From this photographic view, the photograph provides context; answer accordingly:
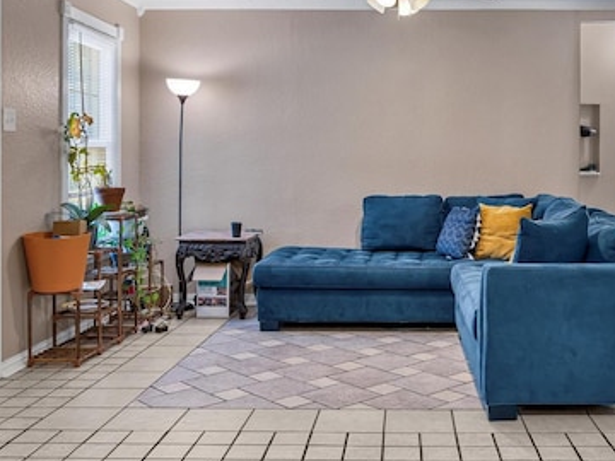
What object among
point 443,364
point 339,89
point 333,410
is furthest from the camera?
point 339,89

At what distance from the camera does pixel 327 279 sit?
4.97 m

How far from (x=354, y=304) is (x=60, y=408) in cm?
206

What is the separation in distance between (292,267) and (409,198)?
4.13 ft

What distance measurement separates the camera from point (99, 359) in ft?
14.9

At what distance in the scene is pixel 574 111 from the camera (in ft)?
19.0

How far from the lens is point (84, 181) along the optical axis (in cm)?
539

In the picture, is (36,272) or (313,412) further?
(36,272)

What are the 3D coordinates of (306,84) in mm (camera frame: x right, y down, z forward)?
(-5, -1264, 6108)

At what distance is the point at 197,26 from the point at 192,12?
124 millimetres

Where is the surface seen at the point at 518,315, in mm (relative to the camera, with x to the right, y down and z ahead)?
(938, 378, 3104)

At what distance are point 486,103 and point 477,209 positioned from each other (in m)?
1.06

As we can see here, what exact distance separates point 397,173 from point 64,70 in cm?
272

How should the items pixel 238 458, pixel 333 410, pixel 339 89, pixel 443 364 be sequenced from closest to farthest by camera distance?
pixel 238 458 < pixel 333 410 < pixel 443 364 < pixel 339 89

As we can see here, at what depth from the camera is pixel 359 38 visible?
6008 mm

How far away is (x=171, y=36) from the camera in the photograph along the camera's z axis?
6234 millimetres

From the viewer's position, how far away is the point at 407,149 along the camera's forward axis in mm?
6030

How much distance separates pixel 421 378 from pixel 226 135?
3130 mm

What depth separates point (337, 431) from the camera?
3176 millimetres

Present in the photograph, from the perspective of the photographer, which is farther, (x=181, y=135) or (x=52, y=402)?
(x=181, y=135)

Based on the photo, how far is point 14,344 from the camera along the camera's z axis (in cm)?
436

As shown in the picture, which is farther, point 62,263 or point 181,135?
point 181,135

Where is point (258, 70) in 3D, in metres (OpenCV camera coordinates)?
(-0.42, -1.39, 6.16)
